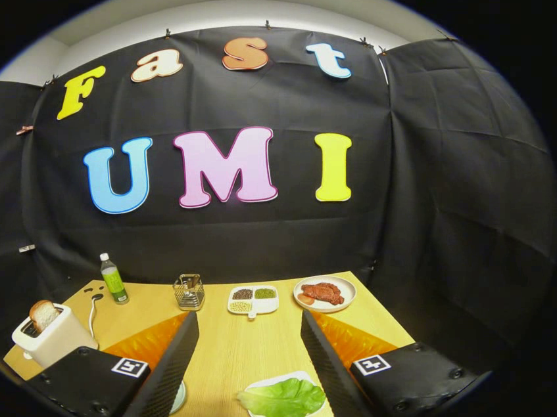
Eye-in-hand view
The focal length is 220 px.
Would you say the wooden tabletop located at column 234, row 356 lies more than 220 millimetres from where the camera is? (Y/N)
Y
is the white tray located at column 263, row 383 more distant from the lens than the surface at column 125, row 243
(Y/N)
N
Depth order question: does the surface at column 230, row 380 come after the surface at column 145, row 159 going away from the camera? (Y/N)
N
what's the real distance the wooden tabletop located at column 234, row 356 to the surface at column 102, row 137
I need it in millimetres. A rough figure will do. Spell it out.
One thousand ten millimetres
ok so the surface at column 113, row 266 and the surface at column 261, row 373, which one is further away from the camera in this shot
The surface at column 113, row 266
i need the depth for the surface at column 181, row 139
I need it in millimetres. A rough figure will do. Spell it out.
Six hundred ninety millimetres
How far does the surface at column 113, row 266 sit from the white tray located at column 263, row 383 (millimetres)? A rough figure will do. Spell it out.
Six hundred twenty-eight millimetres
Please compute the straight-line distance between the surface at column 145, row 159 and the surface at column 261, row 373. I need it in millimetres. A rough figure will do. Spell it out.
Eight hundred fifty-one millimetres
